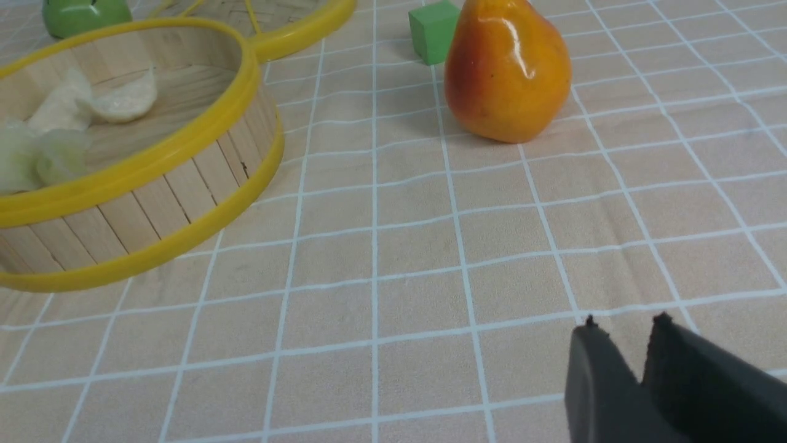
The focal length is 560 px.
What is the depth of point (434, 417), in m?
0.24
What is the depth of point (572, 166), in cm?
34.3
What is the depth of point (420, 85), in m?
0.44
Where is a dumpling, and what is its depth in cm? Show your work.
Position in the image: (126, 102)
Edges: (95, 116), (156, 87)
Apparent span = sqrt((156 - 95)^2 + (116 - 87)^2) = 68 px
Real span: about 4.6 cm
Distance from the camera = focal length * real span / apparent span = 560 * 4.6 / 68 = 37.9 cm
